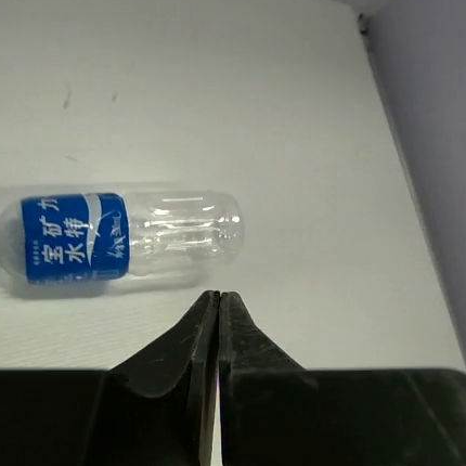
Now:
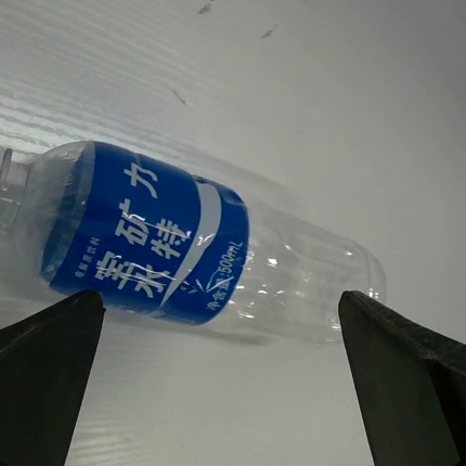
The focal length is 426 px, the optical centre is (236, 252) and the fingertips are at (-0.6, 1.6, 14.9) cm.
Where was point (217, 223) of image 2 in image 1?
[100, 210]
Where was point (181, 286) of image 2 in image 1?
[94, 250]
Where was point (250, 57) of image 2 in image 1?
[108, 116]
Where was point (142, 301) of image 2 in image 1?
[78, 266]
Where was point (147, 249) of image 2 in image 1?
[64, 236]
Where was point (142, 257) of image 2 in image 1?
[63, 241]
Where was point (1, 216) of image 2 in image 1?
out of view
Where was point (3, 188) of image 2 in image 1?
out of view
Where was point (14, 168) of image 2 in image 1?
out of view
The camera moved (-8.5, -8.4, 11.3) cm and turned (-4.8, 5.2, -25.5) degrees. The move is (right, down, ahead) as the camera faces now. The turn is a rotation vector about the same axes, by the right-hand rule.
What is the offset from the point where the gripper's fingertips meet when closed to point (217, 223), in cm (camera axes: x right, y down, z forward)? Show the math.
In image 1: (100, 210)
Lens distortion: small
With the camera's turn undone = (100, 210) rotated by (4.8, -5.2, 25.5) degrees = (96, 107)
Disparity in x = 96 - 217 = -121 px
Pixels from centre = 96 - 236 = -140 px
Depth = (focal length * move right - pixels from centre * move ahead) / disparity = (426 * (-8.5) - (-140) * 11.3) / (-121) = (-3621 - (-1582)) / (-121) = -2039 / (-121) = 16.9 cm
Right of the camera = (x - centre x) * depth / focal length = (217 - 236) * 16.9 / 426 = -0.8 cm
Down from the camera = (y - centre y) * depth / focal length = (223 - 252) * 16.9 / 426 = -1.2 cm
From the fingertips = (right, down, depth) - fingertips = (-0.8, -1.2, 16.9) - (-0.6, 1.6, 14.9) = (-0.2, -2.8, 2.0) cm
Would the fingertips close on that exact spot? no
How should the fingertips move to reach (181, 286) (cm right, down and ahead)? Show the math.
In image 1: (94, 250)
Lens distortion: small
With the camera's turn undone = (94, 250) rotated by (4.8, -5.2, 25.5) degrees = (73, 142)
Disparity in y = 142 - 286 = -144 px
Pixels from centre = 142 - 252 = -110 px
Depth = (focal length * move down - pixels from centre * move ahead) / disparity = (426 * (-8.4) - (-110) * 11.3) / (-144) = (-3578.4 - (-1243)) / (-144) = -2335.4 / (-144) = 16.2 cm
Right of the camera = (x - centre x) * depth / focal length = (181 - 236) * 16.2 / 426 = -2.1 cm
Down from the camera = (y - centre y) * depth / focal length = (286 - 252) * 16.2 / 426 = 1.3 cm
From the fingertips = (right, down, depth) - fingertips = (-2.1, 1.3, 16.2) - (-0.6, 1.6, 14.9) = (-1.5, -0.3, 1.3) cm
Would the fingertips close on that exact spot? maybe
